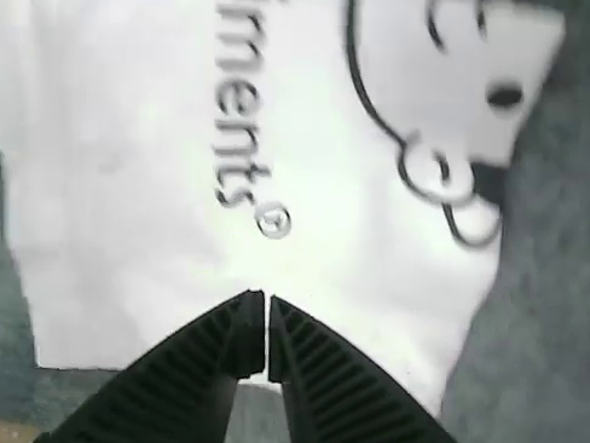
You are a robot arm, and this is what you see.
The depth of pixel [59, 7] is 6 in.
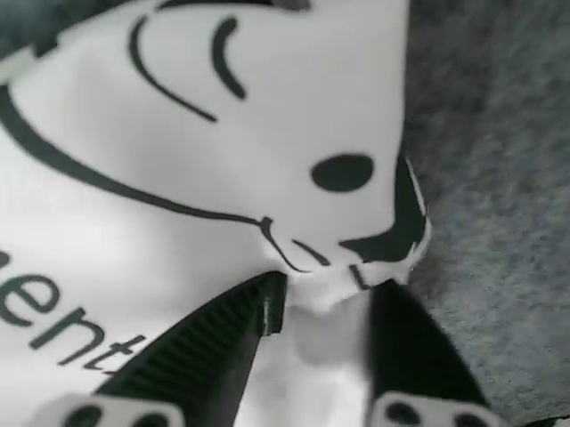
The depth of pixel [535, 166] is 4 in.
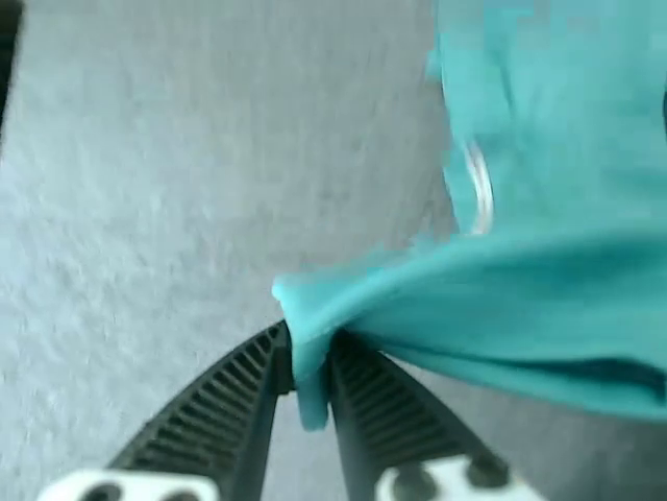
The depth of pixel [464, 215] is 11 in.
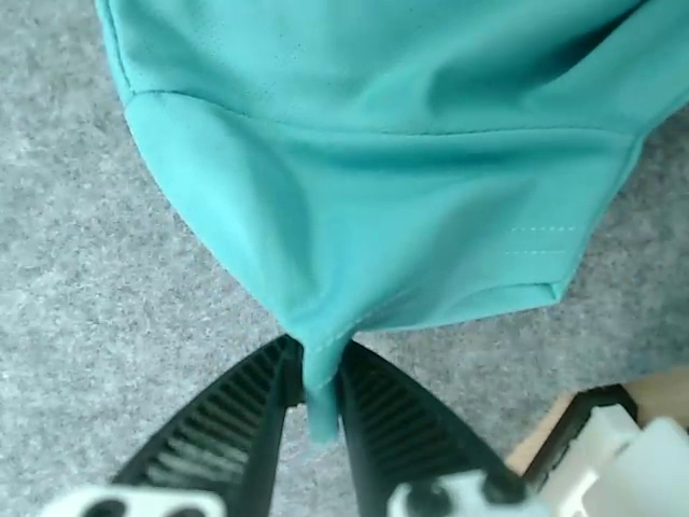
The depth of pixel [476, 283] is 6 in.
